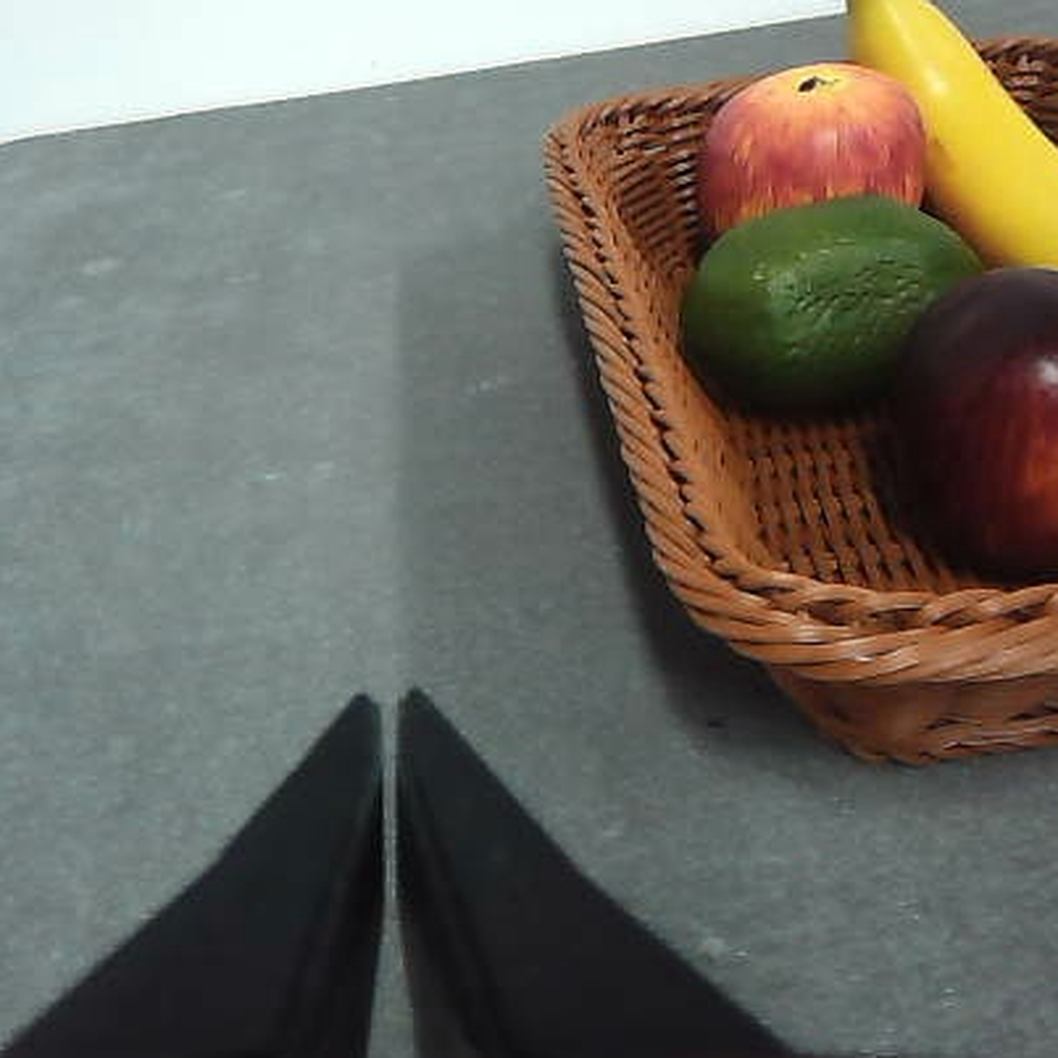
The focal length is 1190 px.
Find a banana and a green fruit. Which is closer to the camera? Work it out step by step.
Banana: at (1006, 188), depth ≈ 35.2 cm
Green fruit: at (806, 296), depth ≈ 31.2 cm
Compare the depths: 31.2 < 35.2
Closer to the camera: green fruit
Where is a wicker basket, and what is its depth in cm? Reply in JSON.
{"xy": [788, 546], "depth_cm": 29.5}
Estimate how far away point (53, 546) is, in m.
0.360
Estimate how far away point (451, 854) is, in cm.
8.9
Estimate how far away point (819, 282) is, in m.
0.312
